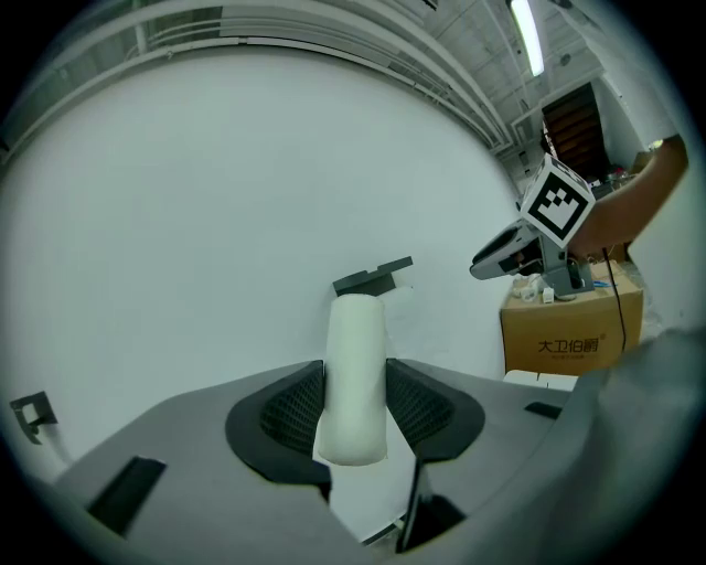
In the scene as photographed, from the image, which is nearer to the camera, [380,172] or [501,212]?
[380,172]

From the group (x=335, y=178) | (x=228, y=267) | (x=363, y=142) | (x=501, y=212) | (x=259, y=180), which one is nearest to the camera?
(x=228, y=267)

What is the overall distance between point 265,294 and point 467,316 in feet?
2.490

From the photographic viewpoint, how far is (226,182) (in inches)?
12.05

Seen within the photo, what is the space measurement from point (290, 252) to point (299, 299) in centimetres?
10.7

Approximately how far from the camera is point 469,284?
69.1 cm

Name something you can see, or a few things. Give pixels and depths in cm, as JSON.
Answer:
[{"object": "old cardboard tube", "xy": [355, 332], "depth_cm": 11.3}]

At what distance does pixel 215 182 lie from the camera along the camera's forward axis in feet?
0.963

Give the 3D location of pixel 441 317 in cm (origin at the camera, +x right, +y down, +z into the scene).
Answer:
(31.4, 13.0, 55.2)

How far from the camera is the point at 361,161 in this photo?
503mm

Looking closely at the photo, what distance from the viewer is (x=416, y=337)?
1.583 ft

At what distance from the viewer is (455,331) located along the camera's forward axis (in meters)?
0.579

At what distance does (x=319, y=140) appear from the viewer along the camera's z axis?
0.443 meters

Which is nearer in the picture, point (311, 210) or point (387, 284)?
point (311, 210)

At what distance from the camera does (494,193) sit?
1328 mm

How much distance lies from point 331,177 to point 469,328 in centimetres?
79.5

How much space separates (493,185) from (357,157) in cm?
191.7

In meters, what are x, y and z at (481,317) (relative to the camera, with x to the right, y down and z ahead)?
(0.643, 0.183, 0.715)
